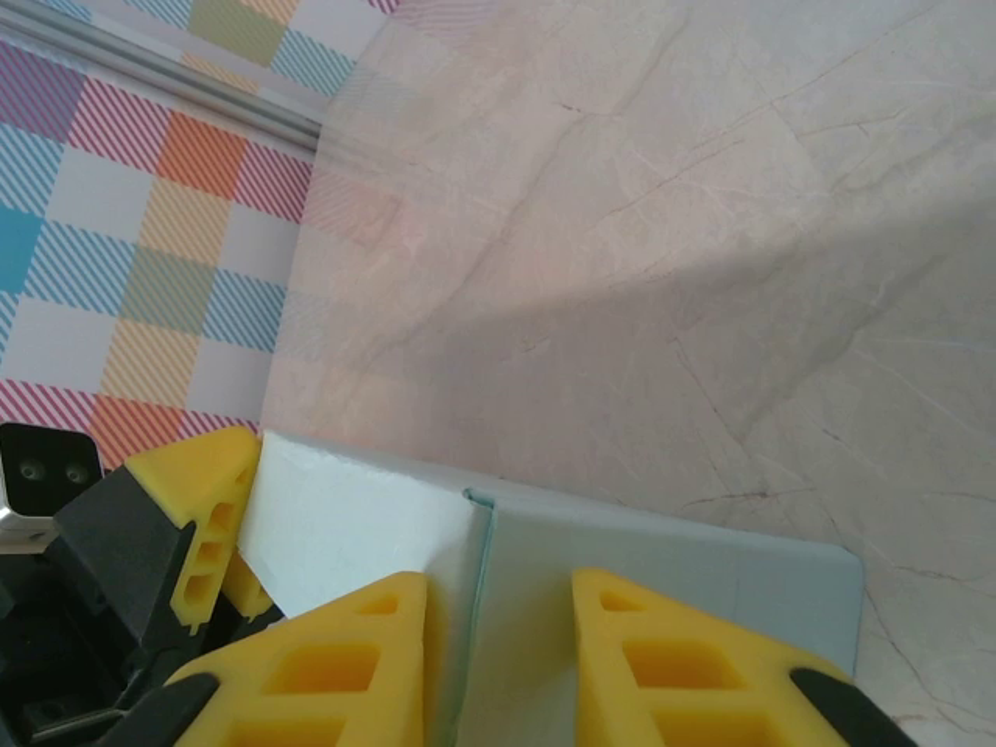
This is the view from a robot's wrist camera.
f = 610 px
Should the hand be moved left or right to match up with the box seen at <669, 561>?
right
What is the projected distance from the fingertips to the box seen at <669, 561> along the approach direction? Answer in millimetres. Just the number.
11
